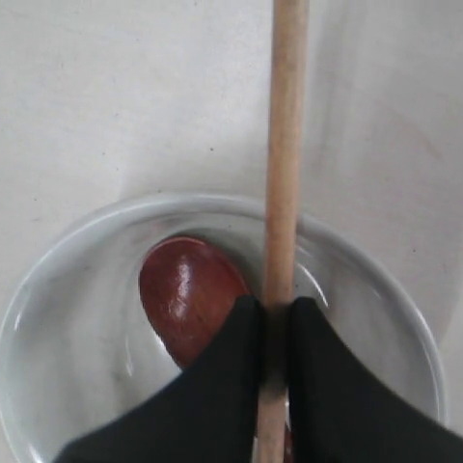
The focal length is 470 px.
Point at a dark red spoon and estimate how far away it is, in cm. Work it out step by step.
Position in the image: (186, 290)
Endpoints: (152, 326), (222, 251)
Span in the image = √((222 - 152)² + (326 - 251)²) = 103 px
Real span ≈ 3.6 cm
Depth = focal length × real span / span in the image = 470 × 3.6 / 103 = 16.4 cm
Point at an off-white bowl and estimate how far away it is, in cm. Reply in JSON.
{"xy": [70, 290], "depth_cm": 14.8}
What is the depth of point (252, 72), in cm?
16.1
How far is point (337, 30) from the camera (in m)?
0.155
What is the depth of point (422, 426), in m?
0.065
